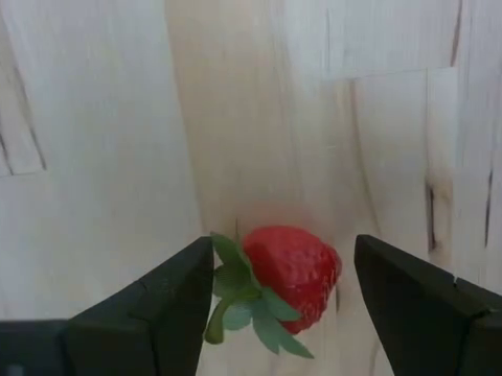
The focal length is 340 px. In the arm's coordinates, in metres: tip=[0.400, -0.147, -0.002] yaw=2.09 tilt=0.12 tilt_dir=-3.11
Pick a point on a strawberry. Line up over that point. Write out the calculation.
Strawberry: pixel (290, 274)
Where the gripper would land: (285, 247)
Error right in the image ≈ 0.001 m
Error up in the image ≈ -0.006 m
Image right, in the arm's axes = (cos(yaw), sin(yaw)) = (cos(2.09), sin(2.09)) = (-0.496, 0.868)
Image up, in the arm's axes = (-sin(yaw), cos(yaw)) = (-0.868, -0.496)
Move = error right × image right + error up × image up = 0.001 × (-0.496, 0.868) + (-0.006) × (-0.868, -0.496) = (0.005, 0.004) m
Target = tip + move = (0.400, -0.147) + (0.005, 0.004) = (0.405, -0.143) m
Distance to move = √(0.005² + 0.004²) = 0.006 m
Lined up before moving (within 0.02 m)? 0.006 < 0.02, so yes
